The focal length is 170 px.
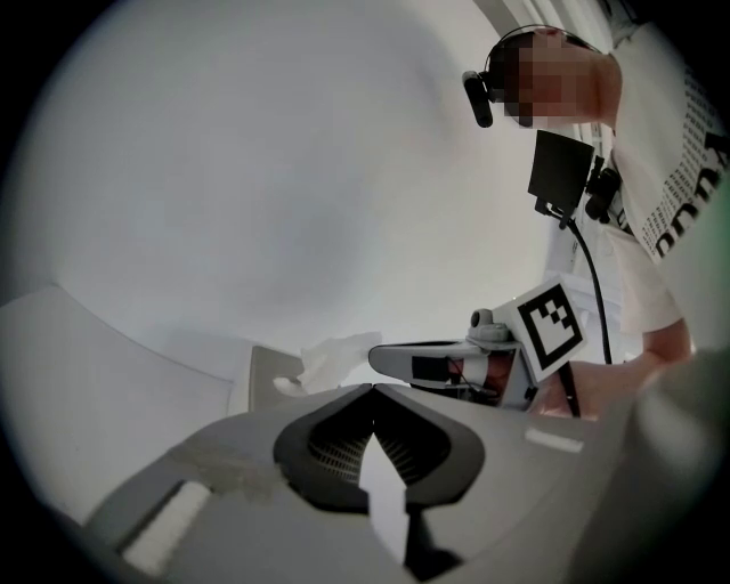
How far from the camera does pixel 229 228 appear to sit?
0.158m

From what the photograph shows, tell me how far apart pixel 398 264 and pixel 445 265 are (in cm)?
13.6

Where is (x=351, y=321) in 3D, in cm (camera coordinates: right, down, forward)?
(-2.8, 4.5, 28.1)

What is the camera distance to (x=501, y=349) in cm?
12.0

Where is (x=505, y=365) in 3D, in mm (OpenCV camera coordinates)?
(117, 61, 118)

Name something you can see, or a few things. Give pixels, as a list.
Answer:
- tissue (334,358)
- box (264,383)

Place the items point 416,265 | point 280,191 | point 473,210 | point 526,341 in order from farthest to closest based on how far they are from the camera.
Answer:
point 473,210 > point 416,265 > point 280,191 > point 526,341

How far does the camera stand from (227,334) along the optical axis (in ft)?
0.608

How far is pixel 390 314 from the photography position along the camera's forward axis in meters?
0.319

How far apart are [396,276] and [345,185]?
6.65 inches

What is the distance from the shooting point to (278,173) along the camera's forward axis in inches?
6.55

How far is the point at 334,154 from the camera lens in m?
0.189

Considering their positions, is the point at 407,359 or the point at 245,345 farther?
the point at 245,345

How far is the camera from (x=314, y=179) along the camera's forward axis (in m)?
0.189

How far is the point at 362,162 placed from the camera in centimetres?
21.1

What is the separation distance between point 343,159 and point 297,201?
88mm

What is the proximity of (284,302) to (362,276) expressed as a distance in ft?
0.395

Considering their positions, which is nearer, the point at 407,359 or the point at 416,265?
the point at 407,359
